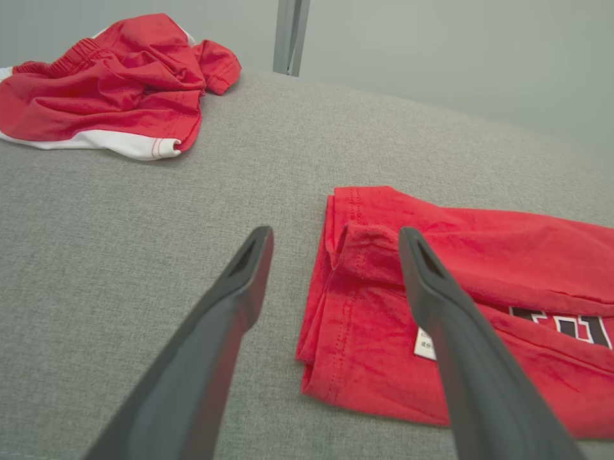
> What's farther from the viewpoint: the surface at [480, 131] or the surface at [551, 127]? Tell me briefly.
Probably the surface at [551, 127].
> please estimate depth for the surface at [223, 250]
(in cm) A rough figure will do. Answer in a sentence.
I'd say 20 cm.
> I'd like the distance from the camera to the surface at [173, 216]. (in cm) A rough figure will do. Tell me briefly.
Maybe 21 cm.
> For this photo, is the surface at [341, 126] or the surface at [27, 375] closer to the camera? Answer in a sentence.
The surface at [27, 375] is closer.
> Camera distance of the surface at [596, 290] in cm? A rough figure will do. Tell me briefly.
20 cm from the camera.
